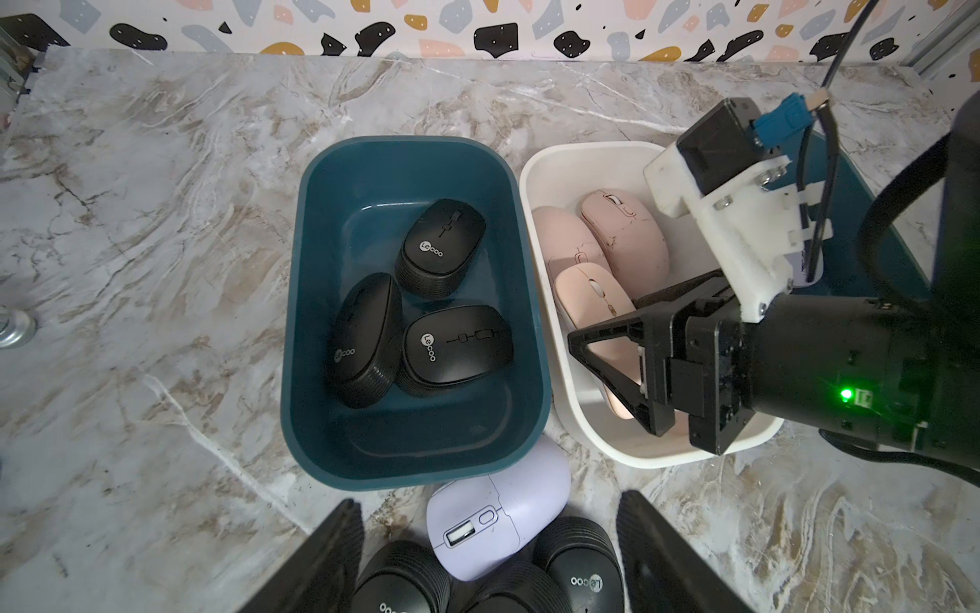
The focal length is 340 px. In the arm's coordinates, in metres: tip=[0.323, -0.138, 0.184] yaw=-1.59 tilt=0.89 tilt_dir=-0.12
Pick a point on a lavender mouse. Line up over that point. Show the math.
Lavender mouse: at (498, 522)
Where the gripper would land: (458, 493)
Offset right in the picture ≈ 0.026 m
Offset up in the picture ≈ -0.015 m
Picture right, in the arm's axes = (cos(yaw), sin(yaw)) = (cos(-1.59), sin(-1.59)) = (-0.019, -1.000)
Picture up, in the arm's axes = (-sin(yaw), cos(yaw)) = (1.000, -0.019)
Move = offset right * picture right + offset up * picture up = 0.026 * (-0.019, -1.000) + (-0.015) * (1.000, -0.019) = (-0.015, -0.026) m
Target = tip + move = (0.323, -0.138) + (-0.015, -0.026) = (0.308, -0.164) m
Distance to move = sqrt((-0.015)^2 + (-0.026)^2) = 0.030 m
Lined up before the move (within 0.02 m)? 0.030 >= 0.02, so no
